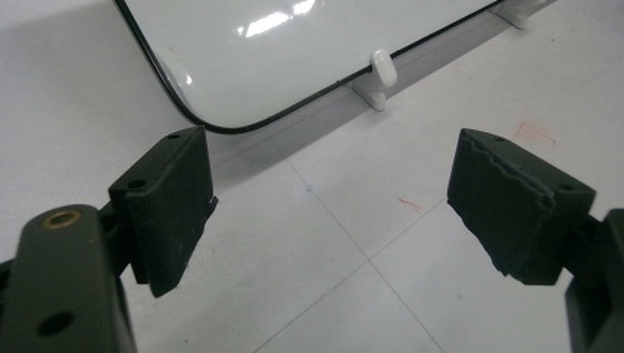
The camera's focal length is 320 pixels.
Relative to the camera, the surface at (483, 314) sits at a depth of 0.16 m.
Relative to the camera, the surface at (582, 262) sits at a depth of 0.07 m.
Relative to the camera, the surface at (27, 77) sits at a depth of 0.20 m.
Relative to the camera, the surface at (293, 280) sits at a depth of 0.16 m.
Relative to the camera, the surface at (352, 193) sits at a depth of 0.18 m.
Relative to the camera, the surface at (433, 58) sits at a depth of 0.25 m.
